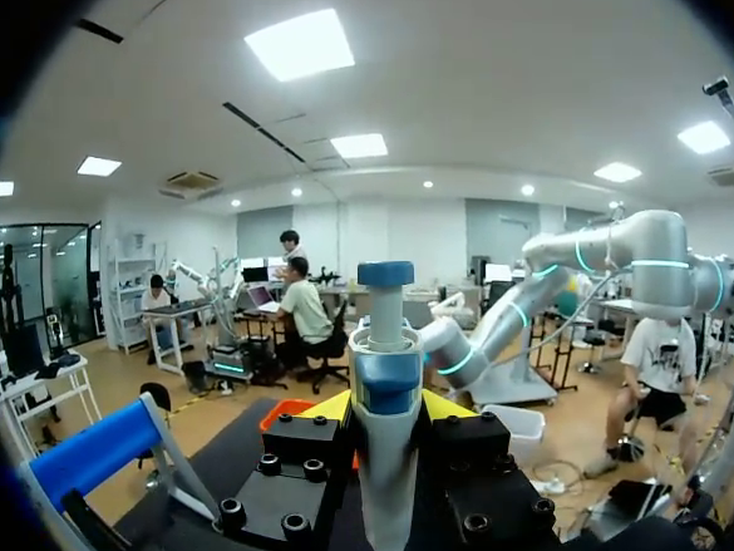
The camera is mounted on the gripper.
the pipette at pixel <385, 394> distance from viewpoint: 0.08 m.
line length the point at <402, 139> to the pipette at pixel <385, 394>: 3.24 m.
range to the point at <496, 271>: 4.76 m.
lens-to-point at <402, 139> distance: 2.84 m.
